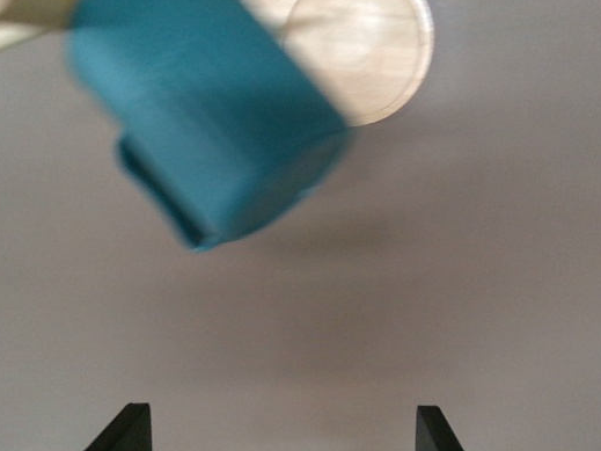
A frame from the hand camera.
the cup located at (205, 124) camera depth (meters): 0.16
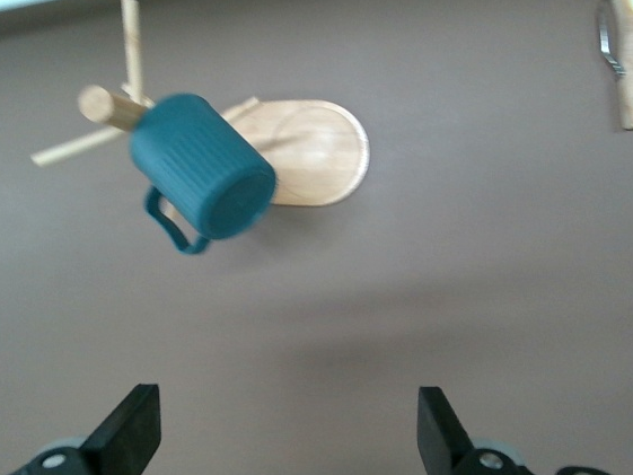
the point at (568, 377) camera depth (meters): 0.55
